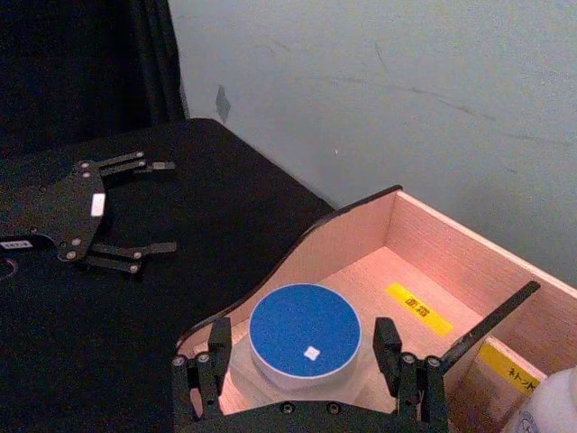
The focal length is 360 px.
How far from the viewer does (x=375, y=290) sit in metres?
0.259

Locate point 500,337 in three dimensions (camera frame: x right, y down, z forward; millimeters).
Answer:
(118, 67, 193)

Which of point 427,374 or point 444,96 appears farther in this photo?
point 444,96

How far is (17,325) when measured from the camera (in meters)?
0.336

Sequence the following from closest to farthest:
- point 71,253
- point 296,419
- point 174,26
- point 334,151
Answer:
point 296,419, point 71,253, point 334,151, point 174,26

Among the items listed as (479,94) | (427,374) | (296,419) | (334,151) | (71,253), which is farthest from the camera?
(334,151)

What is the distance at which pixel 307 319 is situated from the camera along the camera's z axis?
0.150 m

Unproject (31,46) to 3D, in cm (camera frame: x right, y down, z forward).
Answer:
(-46.9, -31.3, 64.7)

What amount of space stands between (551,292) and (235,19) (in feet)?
1.769

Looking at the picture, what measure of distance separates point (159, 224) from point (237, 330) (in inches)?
10.77

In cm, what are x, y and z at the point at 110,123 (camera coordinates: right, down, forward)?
(-39.5, -21.0, 79.3)

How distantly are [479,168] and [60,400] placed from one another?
38.9 centimetres

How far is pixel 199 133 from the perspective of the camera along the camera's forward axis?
0.700 meters

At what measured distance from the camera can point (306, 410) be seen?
0.103 metres

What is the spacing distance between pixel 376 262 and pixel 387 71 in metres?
0.189

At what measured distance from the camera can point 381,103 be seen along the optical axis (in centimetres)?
36.2

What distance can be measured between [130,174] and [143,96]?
2.008 ft

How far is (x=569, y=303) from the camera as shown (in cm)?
18.7

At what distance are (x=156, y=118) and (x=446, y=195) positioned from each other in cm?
71.8

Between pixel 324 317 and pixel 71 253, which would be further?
pixel 71 253

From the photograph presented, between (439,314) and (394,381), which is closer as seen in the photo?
(394,381)

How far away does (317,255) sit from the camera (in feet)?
0.817

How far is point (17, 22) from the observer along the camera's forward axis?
62.2 centimetres
